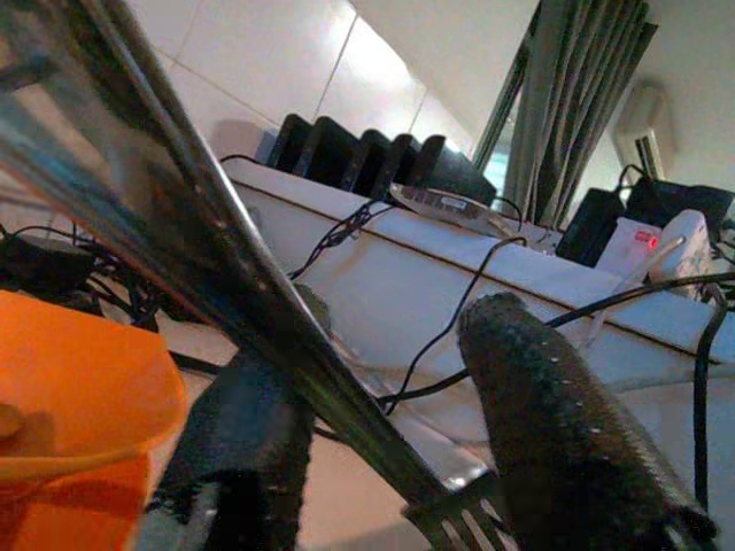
[request] From the camera, how far is point (705, 328)? Give it in m.
[reply] 0.295 m
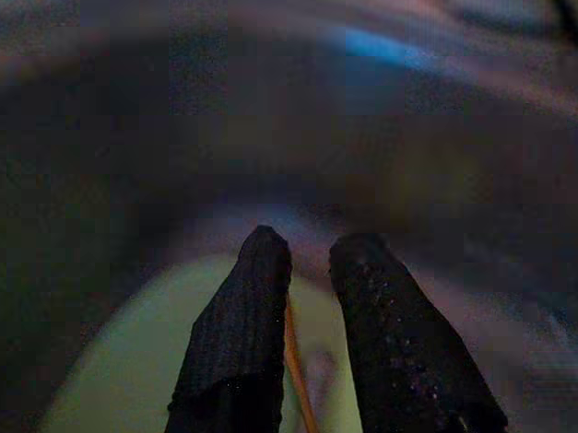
[request] From the camera, how far is point (293, 19)? Give it in m.
[reply] 0.225 m
